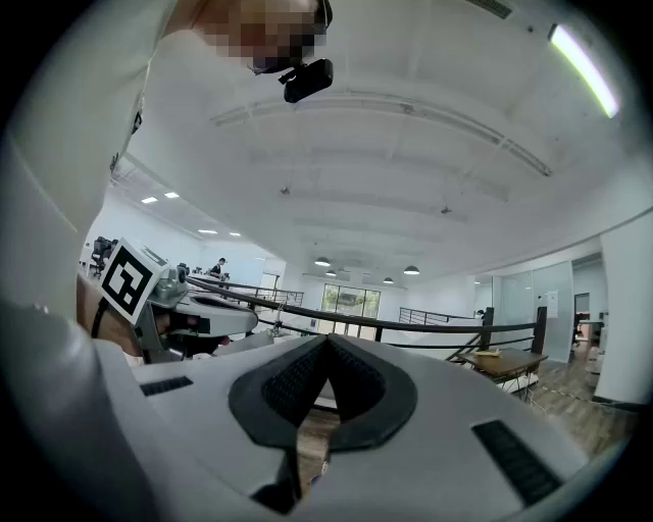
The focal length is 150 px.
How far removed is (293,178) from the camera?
10.887ft

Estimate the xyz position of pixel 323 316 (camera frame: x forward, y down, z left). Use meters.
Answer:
(1.531, 0.600, 0.056)

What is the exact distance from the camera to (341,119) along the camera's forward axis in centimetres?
186.1

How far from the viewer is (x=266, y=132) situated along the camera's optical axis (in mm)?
2104

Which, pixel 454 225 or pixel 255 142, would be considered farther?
pixel 454 225

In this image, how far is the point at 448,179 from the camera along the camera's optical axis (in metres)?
2.44

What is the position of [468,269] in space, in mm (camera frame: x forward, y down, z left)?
(3427, 304, -3919)

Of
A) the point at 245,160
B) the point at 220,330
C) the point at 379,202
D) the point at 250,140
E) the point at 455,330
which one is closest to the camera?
the point at 220,330

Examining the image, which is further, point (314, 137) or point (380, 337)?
point (314, 137)

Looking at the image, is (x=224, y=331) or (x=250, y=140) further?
(x=250, y=140)

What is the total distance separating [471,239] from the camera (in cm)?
334.8

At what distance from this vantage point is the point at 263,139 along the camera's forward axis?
2.27 m

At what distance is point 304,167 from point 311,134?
0.80 m

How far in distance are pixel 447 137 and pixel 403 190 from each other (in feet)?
5.02

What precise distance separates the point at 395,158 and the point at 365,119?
921mm

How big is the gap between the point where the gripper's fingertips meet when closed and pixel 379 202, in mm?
4156

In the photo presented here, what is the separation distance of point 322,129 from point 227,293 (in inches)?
112.70

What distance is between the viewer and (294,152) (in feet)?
8.43

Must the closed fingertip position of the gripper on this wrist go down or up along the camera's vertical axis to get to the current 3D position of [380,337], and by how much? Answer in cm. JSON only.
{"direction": "down", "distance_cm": 75.6}

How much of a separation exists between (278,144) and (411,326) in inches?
137.92

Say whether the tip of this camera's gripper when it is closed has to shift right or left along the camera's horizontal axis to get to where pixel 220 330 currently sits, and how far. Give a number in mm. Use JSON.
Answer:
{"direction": "left", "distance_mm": 119}

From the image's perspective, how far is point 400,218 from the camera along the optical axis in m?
4.16

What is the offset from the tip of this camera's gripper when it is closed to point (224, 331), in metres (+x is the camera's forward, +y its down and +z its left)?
(0.042, 0.032, 0.115)

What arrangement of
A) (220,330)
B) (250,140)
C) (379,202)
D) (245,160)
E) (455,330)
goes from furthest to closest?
(379,202)
(245,160)
(250,140)
(455,330)
(220,330)

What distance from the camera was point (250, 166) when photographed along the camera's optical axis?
2847mm

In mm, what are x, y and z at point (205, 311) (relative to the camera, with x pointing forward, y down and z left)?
(140, 59, 139)

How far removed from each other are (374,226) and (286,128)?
3815 mm
